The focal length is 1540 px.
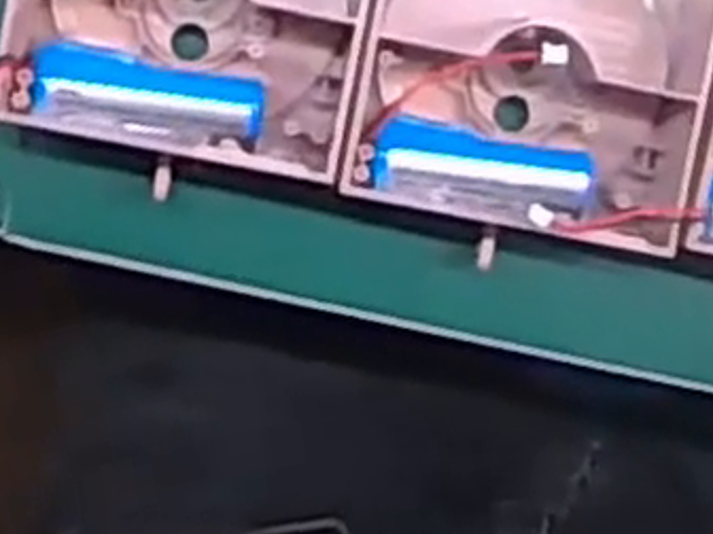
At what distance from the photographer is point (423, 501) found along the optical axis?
25.15 inches

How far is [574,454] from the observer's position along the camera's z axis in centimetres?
65.5

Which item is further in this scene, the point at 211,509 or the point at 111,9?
the point at 211,509

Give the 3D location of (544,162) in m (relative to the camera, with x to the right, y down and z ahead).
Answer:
(0.057, -0.032, 0.463)

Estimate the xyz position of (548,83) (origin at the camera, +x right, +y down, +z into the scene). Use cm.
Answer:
(6.0, -5.7, 47.5)

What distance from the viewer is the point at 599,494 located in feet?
2.157

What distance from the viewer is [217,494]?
624mm

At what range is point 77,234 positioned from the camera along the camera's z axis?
0.493 m

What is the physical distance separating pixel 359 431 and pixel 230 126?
0.712ft

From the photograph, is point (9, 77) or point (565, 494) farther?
point (565, 494)

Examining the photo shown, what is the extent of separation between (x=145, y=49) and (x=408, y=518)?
0.830ft

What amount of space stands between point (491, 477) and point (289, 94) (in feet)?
0.773

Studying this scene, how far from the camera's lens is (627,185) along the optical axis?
48.1 cm

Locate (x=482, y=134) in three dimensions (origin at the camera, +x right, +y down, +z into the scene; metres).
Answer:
(0.039, -0.041, 0.477)

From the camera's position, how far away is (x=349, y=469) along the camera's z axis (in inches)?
25.05

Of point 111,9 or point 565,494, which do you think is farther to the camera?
point 565,494

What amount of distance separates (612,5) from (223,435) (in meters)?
0.251

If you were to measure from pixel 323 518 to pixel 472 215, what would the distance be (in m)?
0.197

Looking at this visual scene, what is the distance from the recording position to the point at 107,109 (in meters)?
0.453

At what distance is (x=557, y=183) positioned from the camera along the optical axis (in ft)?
1.519

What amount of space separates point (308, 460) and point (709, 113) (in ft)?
0.847
